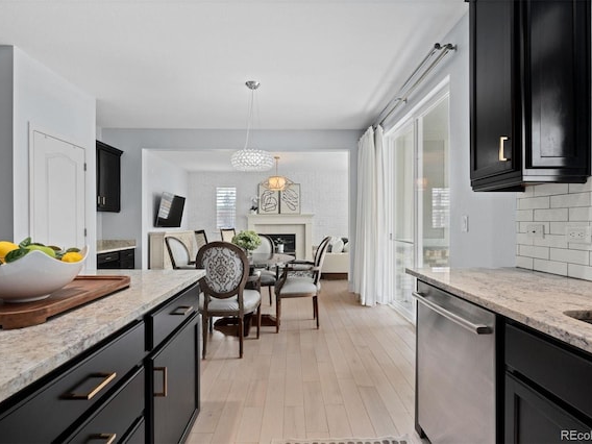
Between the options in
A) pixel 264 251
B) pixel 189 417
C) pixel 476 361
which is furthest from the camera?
pixel 264 251

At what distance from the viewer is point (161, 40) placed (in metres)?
2.81

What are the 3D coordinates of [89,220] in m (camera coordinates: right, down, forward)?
(-2.32, -0.02, 4.10)

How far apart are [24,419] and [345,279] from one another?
6.48 meters

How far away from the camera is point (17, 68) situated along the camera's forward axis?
9.96ft

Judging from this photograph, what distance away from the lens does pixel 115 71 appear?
3.43m

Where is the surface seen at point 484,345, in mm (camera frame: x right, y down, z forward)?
(644, 423, 1256)

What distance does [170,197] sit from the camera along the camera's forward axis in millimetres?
7363

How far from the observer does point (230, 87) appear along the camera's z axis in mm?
3773

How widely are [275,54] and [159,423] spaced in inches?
108

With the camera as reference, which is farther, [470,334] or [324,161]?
[324,161]

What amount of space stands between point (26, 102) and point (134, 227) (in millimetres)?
2497

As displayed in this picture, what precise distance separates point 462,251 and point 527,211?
0.73 m

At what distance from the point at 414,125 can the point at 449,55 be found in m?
1.30

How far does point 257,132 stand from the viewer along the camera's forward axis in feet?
17.9

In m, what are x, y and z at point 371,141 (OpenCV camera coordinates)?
(0.99, -1.06, 4.82)

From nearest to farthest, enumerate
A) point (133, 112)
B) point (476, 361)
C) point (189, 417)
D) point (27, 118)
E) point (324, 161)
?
point (476, 361), point (189, 417), point (27, 118), point (133, 112), point (324, 161)

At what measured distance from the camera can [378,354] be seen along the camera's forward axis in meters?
3.13

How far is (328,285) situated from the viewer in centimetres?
647

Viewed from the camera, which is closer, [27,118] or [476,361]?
[476,361]

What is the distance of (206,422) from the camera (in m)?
2.10

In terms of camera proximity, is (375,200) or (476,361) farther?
(375,200)

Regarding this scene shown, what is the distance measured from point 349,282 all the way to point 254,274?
2252mm
